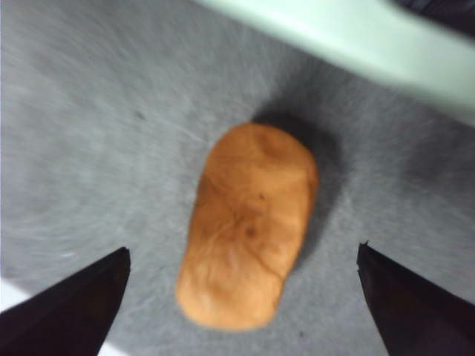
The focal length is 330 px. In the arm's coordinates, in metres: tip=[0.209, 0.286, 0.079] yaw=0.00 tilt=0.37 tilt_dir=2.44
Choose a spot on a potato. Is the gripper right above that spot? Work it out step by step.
Potato: at (247, 225)
Going straight down, the gripper lands at: (250, 251)
Error right in the picture ≈ -0.001 m
Error up in the picture ≈ 0.010 m
Picture right, in the arm's axes = (cos(yaw), sin(yaw)) = (cos(0.00), sin(0.00)) = (1.000, 0.000)
Picture up, in the arm's axes = (-sin(yaw), cos(yaw)) = (0.000, 1.000)
Move = error right × picture right + error up × picture up = -0.001 × (1.000, 0.000) + 0.010 × (0.000, 1.000) = (-0.001, 0.010) m
Target = tip + move = (0.209, 0.286) + (-0.001, 0.010) = (0.208, 0.296) m
Length of the move = √((-0.001)² + 0.010²) = 0.010 m
Lined up (within 0.02 m)? 0.010 < 0.02, so yes
